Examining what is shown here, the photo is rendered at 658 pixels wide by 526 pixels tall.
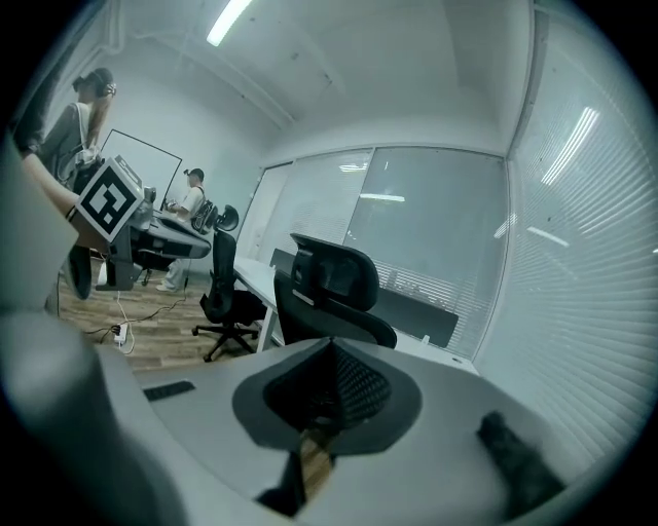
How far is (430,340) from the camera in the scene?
0.898 meters

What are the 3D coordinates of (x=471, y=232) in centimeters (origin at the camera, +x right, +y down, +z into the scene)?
(99.9, -21.5, 88.4)

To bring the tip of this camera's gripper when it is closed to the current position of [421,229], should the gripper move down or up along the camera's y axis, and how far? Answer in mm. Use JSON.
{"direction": "up", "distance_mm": 305}

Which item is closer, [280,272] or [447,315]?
[280,272]

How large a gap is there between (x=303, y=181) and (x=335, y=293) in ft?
6.302

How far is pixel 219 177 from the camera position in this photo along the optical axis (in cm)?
215.5

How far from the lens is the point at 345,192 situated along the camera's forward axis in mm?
1501

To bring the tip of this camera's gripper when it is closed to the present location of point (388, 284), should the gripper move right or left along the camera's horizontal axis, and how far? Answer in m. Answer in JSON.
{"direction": "right", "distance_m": 0.433}

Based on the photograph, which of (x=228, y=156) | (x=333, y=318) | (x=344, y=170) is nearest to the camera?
(x=333, y=318)

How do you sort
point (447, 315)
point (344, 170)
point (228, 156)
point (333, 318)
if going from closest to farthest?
1. point (333, 318)
2. point (447, 315)
3. point (344, 170)
4. point (228, 156)

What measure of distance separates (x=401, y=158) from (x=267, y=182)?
2213mm

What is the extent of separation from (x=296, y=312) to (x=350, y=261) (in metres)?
0.291

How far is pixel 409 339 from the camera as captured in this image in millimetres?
926

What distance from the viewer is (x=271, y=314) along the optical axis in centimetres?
88.3

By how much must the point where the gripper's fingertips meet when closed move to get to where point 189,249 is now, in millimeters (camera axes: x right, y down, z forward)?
(-194, -72, 67)

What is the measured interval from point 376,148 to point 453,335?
1842 millimetres

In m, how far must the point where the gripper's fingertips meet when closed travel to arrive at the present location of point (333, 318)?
0.328

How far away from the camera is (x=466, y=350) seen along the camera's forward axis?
760 mm

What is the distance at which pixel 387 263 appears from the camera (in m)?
1.170

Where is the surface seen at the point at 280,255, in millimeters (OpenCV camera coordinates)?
(-630, -88, 1825)

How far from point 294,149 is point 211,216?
1.683 m

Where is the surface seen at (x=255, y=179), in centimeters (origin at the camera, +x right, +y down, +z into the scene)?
(-148.7, -161.9, 262.6)

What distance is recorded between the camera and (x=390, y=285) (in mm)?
1126

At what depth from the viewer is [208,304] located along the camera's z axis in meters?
1.014

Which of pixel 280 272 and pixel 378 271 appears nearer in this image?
pixel 280 272

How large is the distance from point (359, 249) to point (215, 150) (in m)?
2.979
